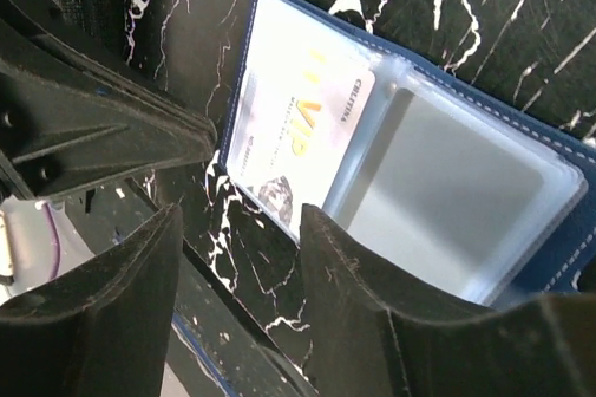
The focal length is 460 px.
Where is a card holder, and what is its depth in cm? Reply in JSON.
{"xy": [476, 196], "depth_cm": 14.8}
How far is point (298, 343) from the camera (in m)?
0.25
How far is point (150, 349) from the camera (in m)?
0.10
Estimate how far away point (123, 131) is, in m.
0.19
